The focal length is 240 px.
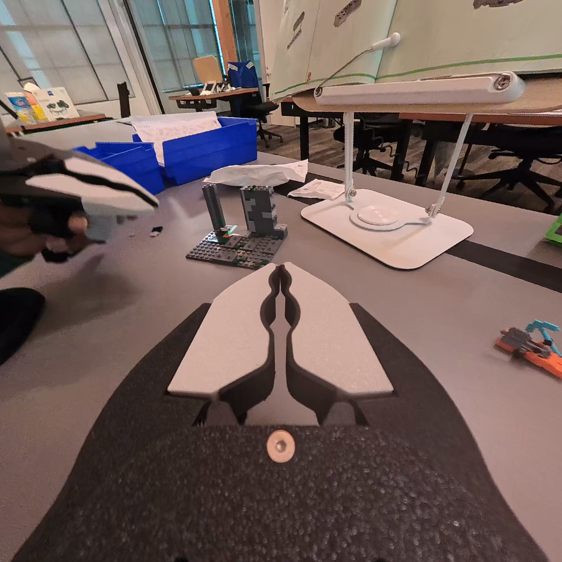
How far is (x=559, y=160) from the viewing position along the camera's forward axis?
7.477ft

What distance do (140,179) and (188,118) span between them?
341mm

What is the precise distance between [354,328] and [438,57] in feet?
0.982

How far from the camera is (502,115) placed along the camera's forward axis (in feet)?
3.438

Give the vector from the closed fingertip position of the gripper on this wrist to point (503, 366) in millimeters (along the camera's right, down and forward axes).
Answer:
(180, 78, 47)

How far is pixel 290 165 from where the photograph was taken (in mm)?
614

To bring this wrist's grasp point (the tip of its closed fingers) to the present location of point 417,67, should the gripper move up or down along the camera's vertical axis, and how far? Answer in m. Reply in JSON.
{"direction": "up", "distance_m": 0.208}

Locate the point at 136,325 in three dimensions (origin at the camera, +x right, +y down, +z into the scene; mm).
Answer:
(-160, 49, 260)

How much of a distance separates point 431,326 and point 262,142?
15.256 feet

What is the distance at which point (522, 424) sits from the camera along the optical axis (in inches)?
6.31

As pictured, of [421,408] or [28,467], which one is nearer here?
[421,408]

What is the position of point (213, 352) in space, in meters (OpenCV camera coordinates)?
(-0.021, 0.023, 0.075)

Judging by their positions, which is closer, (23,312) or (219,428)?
(219,428)

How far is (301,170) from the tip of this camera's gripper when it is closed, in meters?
0.473

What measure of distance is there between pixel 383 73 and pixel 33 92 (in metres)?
3.115

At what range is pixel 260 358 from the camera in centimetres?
7.3

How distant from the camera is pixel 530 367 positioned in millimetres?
188

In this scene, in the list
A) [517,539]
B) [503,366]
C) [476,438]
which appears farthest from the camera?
[503,366]

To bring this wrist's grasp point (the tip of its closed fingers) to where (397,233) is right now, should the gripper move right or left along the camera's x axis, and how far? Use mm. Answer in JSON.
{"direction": "right", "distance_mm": 170}

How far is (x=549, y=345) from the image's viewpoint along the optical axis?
0.188m

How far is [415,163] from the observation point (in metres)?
2.695

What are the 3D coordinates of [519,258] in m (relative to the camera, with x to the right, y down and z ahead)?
(0.290, -0.028, 0.287)

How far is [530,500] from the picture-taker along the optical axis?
0.438ft

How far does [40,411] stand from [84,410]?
3.8cm

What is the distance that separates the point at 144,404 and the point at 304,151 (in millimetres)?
2783

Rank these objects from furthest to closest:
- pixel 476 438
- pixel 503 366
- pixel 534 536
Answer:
pixel 503 366 → pixel 476 438 → pixel 534 536
